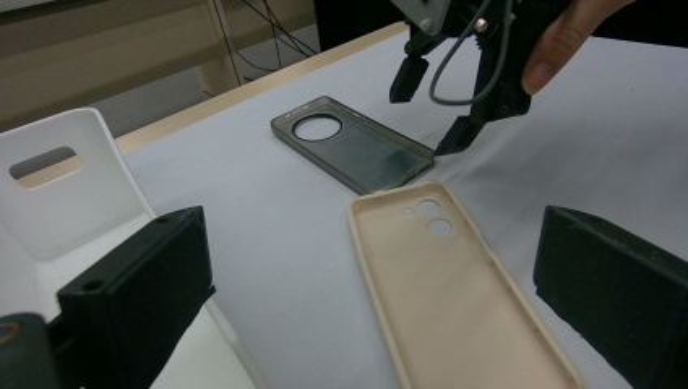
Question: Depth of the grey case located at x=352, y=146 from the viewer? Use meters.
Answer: Approximately 0.340m.

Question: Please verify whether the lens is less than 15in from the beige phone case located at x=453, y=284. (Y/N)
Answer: Y.

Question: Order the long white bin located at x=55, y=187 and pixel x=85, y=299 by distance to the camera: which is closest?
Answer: Pixel x=85, y=299 is closest.

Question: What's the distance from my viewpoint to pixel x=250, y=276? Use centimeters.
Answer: It's 23.7cm away.

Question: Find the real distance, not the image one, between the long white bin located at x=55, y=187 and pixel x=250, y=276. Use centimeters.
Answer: Roughly 16.3cm in a straight line.

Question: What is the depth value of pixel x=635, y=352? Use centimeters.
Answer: Roughly 6.6cm.

